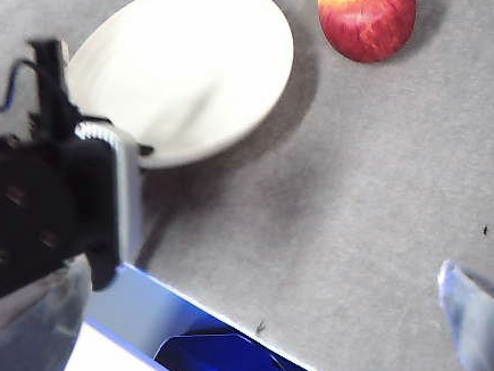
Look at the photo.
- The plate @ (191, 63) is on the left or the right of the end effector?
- left
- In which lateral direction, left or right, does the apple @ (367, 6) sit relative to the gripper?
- right
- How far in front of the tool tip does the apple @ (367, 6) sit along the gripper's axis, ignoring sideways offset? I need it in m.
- about 0.249 meters
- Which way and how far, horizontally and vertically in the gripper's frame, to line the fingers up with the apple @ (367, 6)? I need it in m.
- 0.067 meters to the right / 0.054 meters up
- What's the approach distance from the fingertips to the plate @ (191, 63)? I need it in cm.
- about 34.5 centimeters
